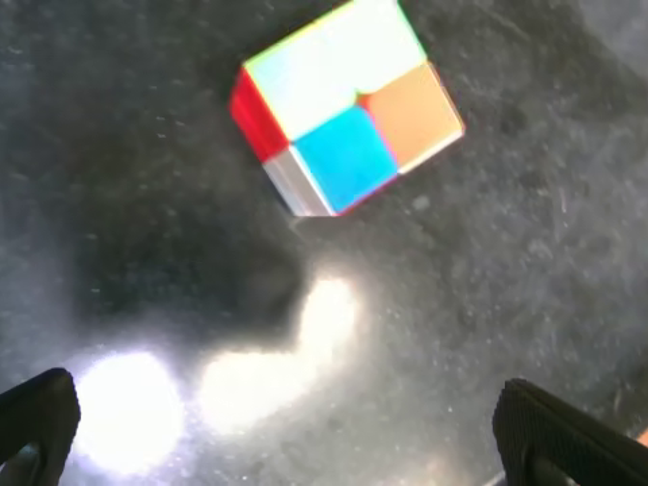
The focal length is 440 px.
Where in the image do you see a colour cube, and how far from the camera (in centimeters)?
[346,108], 12.7 centimeters

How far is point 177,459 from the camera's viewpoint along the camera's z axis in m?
0.163

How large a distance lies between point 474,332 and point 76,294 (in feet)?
0.530

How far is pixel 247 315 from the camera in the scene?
0.169 m

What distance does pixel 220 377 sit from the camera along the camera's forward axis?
16.7 cm

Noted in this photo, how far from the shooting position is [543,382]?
20.7 cm

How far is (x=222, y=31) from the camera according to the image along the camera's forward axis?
164 millimetres

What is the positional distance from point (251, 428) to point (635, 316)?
0.606 ft

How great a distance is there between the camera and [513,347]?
7.95 inches

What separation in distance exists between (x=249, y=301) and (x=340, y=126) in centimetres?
7.8

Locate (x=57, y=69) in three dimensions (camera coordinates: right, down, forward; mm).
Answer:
(-94, -61, 148)

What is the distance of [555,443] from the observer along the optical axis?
0.259 ft

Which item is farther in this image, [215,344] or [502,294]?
[502,294]

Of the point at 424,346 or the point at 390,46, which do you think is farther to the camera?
the point at 424,346

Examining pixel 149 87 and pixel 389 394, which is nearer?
pixel 149 87

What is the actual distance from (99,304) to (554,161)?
0.652 feet

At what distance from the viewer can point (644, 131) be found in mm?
217

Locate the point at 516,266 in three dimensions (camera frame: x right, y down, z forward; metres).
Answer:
(0.084, 0.010, 0.201)
